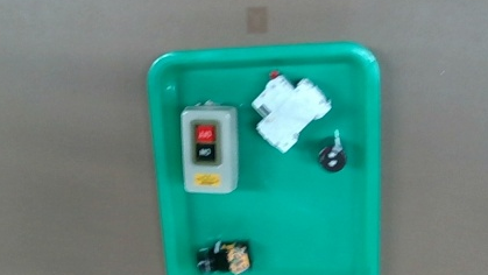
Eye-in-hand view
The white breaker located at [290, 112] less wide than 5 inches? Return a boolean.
True
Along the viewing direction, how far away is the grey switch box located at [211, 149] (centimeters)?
About 50.0 centimeters.
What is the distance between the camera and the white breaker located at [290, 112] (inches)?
It's about 19.4 inches away.
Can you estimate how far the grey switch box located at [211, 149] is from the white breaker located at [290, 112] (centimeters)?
Approximately 9.6 centimeters.
